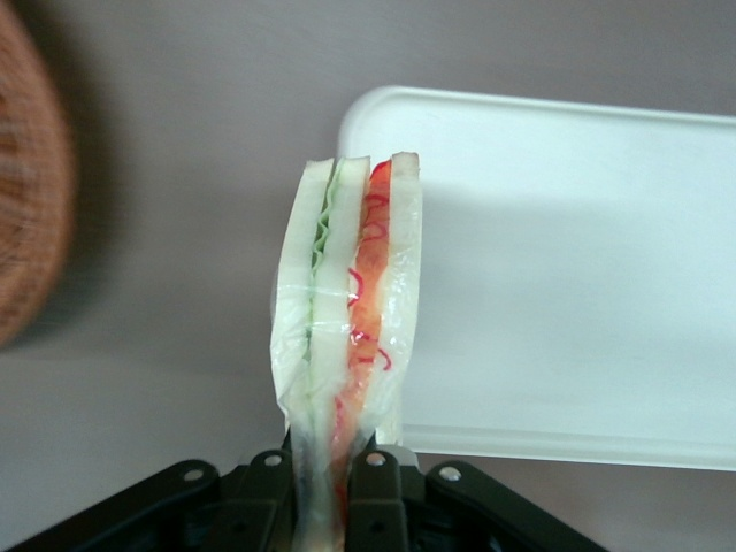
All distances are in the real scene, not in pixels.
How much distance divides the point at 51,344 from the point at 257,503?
1.060ft

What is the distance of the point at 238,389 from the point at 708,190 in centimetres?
36.2

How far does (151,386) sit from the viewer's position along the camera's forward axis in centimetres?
34.7

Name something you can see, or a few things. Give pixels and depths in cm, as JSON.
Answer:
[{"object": "sandwich", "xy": [345, 335], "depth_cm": 12.9}]

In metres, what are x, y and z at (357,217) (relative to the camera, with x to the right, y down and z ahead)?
(-0.005, -0.022, 0.156)

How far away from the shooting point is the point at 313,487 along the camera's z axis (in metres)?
0.120

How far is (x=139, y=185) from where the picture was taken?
11.50 inches

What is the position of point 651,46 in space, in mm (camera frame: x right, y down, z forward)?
(168, -141, 265)

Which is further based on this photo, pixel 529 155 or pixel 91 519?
pixel 529 155

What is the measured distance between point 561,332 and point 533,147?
13.7 cm

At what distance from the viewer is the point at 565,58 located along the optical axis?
0.268 metres

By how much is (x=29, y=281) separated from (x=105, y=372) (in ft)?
0.370

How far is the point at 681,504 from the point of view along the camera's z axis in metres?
0.388

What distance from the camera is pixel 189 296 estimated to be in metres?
0.320

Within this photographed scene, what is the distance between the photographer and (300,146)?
286 millimetres

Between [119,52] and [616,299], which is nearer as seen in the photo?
[119,52]

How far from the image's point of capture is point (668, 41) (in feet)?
0.868

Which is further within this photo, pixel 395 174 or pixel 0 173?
pixel 0 173
